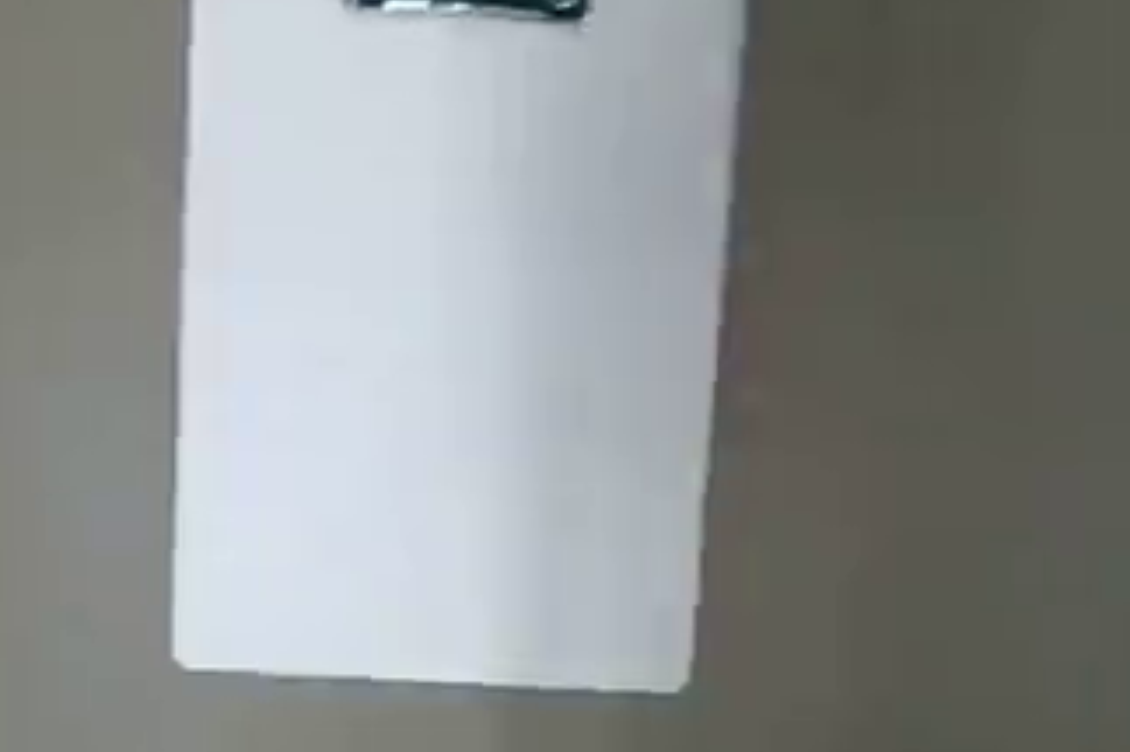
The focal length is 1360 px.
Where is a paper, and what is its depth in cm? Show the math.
Pixel: (453, 218)
Edge pixels: (428, 679), (467, 19)
Span in the image = √((467 - 428)² + (679 - 19)²) = 661 px
True span ≈ 27.6 cm
Distance = focal length · true span / span in the image = 1360 · 27.6 / 661 = 56.8 cm
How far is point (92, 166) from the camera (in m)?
0.553
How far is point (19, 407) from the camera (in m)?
0.564
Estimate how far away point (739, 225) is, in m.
0.557
